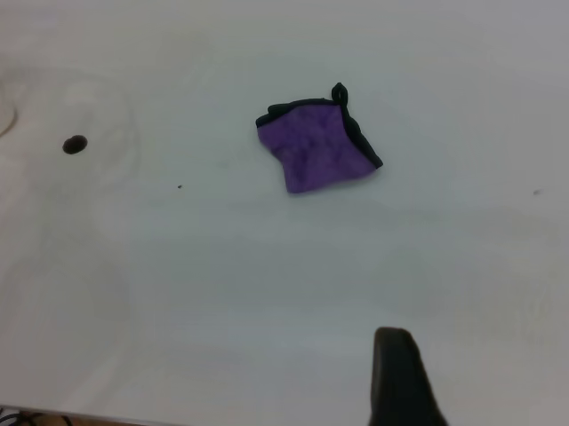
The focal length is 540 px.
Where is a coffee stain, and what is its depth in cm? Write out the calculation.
Pixel: (74, 143)
Opposite edges: (64, 151), (85, 138)
Apparent size = √((85 − 64)² + (151 − 138)²) = 25 px
Actual size ≈ 2.8 cm
Depth = focal length × actual size / apparent size = 540 × 2.8 / 25 = 60.5 cm
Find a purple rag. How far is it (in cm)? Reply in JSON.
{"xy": [317, 151], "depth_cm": 59.2}
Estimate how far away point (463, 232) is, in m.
0.532
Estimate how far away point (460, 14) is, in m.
0.704
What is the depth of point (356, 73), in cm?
66.2
